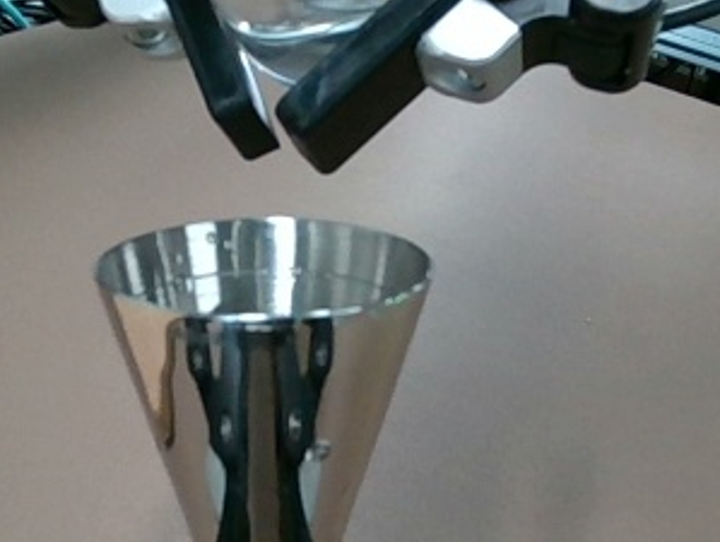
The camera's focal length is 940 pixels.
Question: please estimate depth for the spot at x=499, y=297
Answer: About 53.3 centimetres

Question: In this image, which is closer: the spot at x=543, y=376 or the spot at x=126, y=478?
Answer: The spot at x=126, y=478

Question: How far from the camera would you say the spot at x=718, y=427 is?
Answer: About 46.9 centimetres

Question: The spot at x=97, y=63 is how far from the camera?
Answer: About 71.7 centimetres

